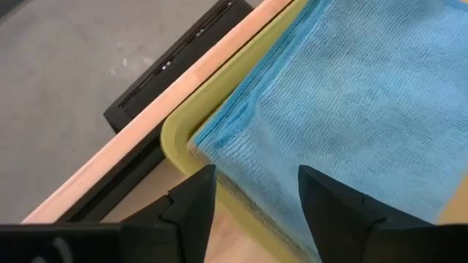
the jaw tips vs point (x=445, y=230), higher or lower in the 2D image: higher
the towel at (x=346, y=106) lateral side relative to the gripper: right
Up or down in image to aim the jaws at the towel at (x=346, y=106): up
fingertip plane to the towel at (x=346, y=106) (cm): 5
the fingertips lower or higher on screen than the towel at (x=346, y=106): lower
